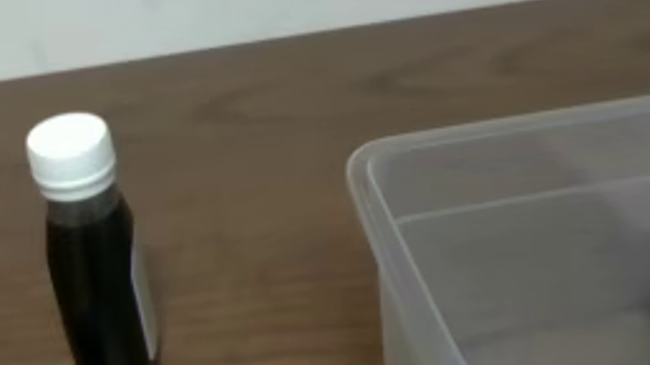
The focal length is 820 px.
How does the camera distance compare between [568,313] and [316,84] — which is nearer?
[568,313]

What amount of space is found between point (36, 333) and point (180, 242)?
0.286ft

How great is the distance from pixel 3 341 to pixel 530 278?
237mm

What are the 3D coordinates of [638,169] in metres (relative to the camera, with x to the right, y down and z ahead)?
(0.123, -0.005, 0.335)

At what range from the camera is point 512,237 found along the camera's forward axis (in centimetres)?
34.1

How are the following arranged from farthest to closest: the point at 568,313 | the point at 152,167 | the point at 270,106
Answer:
the point at 270,106 > the point at 152,167 > the point at 568,313

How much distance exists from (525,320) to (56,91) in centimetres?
37.1

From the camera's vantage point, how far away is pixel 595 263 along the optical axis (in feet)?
1.17

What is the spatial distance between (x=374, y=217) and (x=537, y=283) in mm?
107

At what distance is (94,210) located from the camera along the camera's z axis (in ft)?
0.99

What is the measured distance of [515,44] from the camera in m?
0.60

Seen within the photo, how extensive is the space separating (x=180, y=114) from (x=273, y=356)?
22.9cm

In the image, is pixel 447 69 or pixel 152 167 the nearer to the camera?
pixel 152 167

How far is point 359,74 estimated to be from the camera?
576 mm

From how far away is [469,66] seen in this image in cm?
57.6

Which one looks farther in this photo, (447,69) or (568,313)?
(447,69)

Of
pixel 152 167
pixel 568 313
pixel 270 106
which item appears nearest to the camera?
pixel 568 313

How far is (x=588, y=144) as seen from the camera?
1.061 feet

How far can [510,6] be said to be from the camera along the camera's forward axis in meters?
0.66

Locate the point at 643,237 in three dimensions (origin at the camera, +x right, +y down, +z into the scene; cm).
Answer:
(13.2, 2.3, 35.5)

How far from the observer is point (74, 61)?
23.59 inches

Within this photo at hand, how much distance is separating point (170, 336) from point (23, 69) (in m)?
0.31

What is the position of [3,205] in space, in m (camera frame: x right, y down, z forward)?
(-0.186, 0.013, 0.459)
